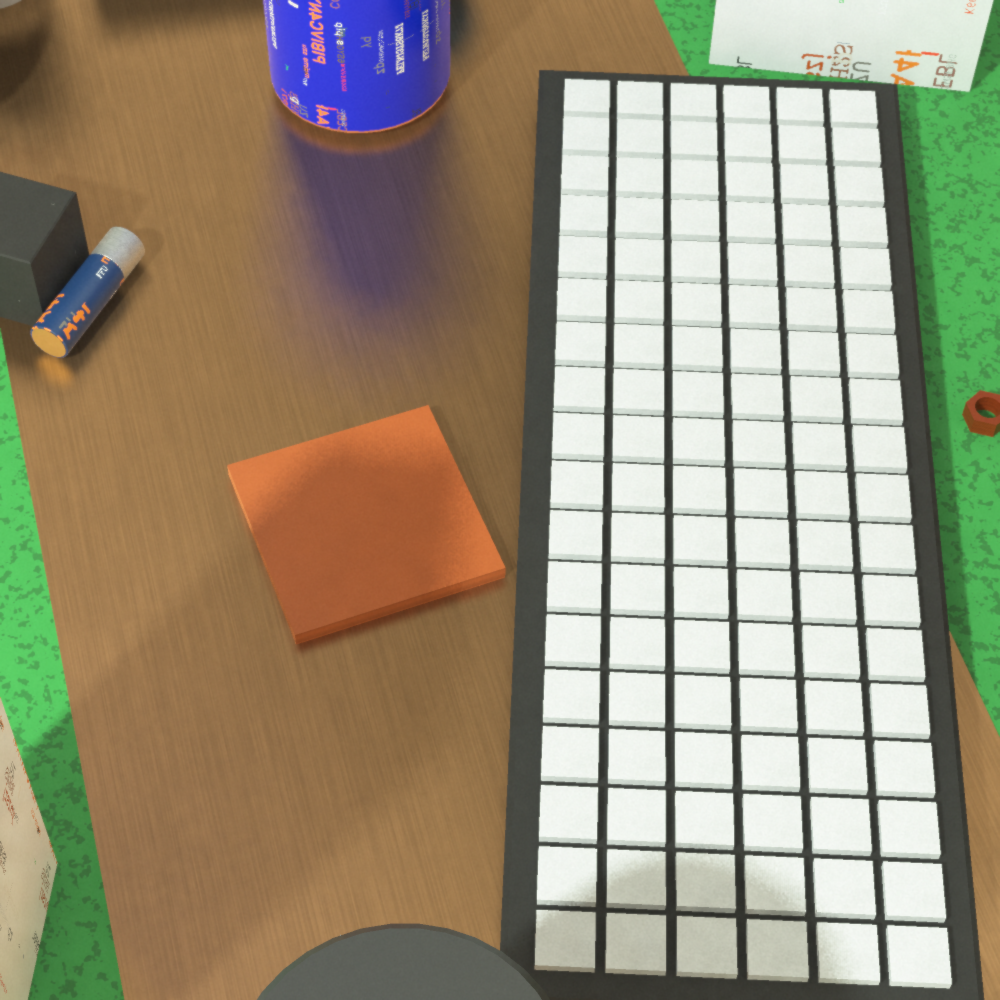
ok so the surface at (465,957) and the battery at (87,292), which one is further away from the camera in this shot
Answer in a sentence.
The battery at (87,292) is farther.
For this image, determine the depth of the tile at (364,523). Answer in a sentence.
It's 66.8 cm away.
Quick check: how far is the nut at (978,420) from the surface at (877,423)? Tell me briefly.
Approximately 3.7 cm.
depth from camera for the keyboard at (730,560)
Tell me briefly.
Roughly 65.2 cm.
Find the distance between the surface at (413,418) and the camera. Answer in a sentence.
I'd estimate 69.3 cm.
